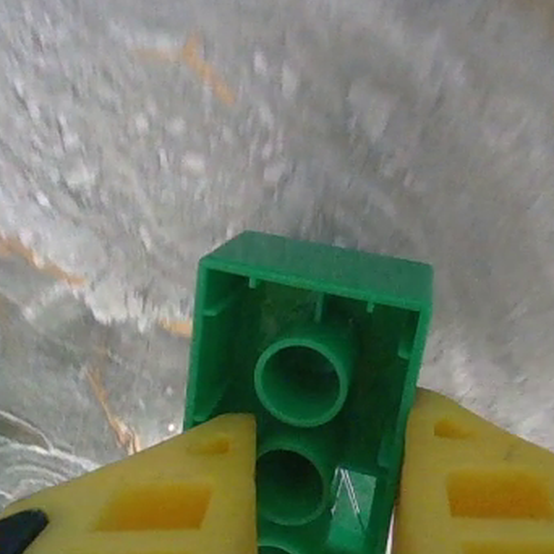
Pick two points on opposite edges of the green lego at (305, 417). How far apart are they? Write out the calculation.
Real size ≈ 3.1 cm
Opposite edges: (187, 396), (403, 436)
Size in the image = √((403 - 187)² + (436 - 396)²) = 220 px
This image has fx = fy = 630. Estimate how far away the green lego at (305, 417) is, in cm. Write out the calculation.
Depth = focal length · real size / size in the image = 630 · 3.1 / 220 = 8.9 cm
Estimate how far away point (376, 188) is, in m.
0.117
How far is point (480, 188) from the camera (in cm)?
11.5
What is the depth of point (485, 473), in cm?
7.1
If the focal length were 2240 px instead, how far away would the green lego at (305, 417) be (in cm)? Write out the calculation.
Depth = focal length · real size / size in the image = 2240 · 3.1 / 220 = 31.6 cm
